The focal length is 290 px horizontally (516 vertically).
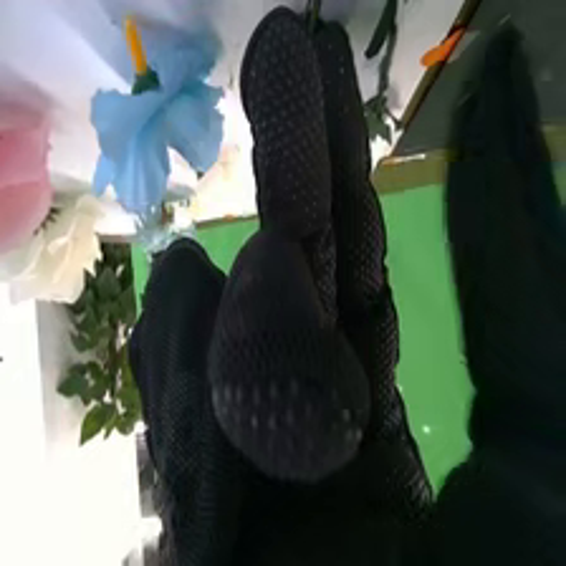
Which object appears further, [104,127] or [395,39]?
[395,39]

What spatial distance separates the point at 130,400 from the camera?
271.1 centimetres

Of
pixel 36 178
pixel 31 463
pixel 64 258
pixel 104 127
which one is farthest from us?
pixel 31 463

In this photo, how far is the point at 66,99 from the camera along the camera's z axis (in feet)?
0.371

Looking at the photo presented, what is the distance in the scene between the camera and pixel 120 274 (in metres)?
2.655

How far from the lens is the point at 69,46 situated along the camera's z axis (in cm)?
9.1

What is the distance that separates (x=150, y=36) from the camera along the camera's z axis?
91 millimetres

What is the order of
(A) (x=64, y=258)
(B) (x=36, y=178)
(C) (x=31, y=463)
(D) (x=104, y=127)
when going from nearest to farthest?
(D) (x=104, y=127) → (B) (x=36, y=178) → (A) (x=64, y=258) → (C) (x=31, y=463)

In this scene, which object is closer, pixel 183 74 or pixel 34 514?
pixel 183 74

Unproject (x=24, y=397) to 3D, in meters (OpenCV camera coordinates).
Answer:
(-2.151, 0.542, 2.327)

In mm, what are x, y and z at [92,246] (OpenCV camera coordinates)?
(-136, -14, 199)

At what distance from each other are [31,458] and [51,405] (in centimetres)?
26.9

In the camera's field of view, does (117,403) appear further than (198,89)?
Yes

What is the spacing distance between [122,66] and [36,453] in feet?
10.289

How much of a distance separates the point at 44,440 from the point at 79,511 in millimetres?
526

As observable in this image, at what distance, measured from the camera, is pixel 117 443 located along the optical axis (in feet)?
9.713

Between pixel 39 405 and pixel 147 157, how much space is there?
10.092ft

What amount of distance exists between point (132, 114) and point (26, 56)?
0.138 ft

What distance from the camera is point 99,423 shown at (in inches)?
103.45

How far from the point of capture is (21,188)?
10.4cm

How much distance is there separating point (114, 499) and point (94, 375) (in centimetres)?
87.3

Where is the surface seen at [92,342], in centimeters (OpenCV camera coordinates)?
(-174.7, 31.2, 255.5)

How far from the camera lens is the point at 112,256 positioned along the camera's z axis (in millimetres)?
2631
